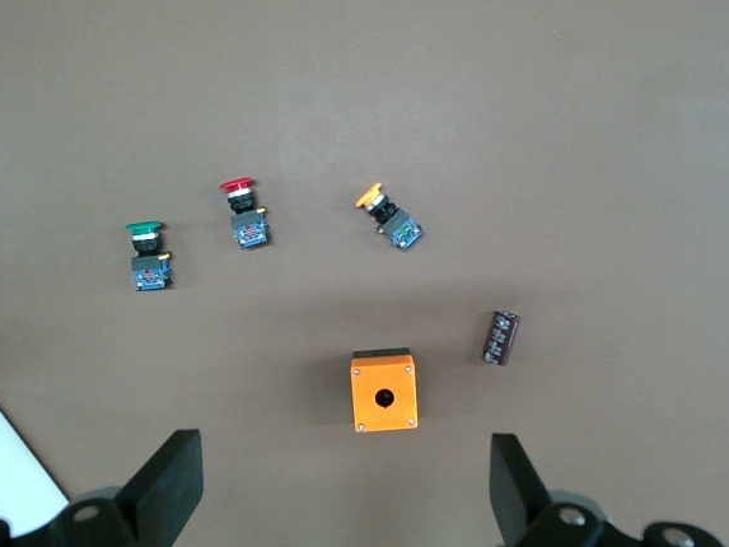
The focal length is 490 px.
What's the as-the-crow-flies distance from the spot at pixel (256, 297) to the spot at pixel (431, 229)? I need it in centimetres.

22.9 cm.

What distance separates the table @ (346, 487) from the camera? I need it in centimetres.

64.4 cm.

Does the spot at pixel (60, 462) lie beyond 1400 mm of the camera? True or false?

False.

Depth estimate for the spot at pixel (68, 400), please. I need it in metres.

0.629 m.

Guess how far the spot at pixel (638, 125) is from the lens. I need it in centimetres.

57.1 cm.

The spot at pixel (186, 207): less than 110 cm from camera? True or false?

True.

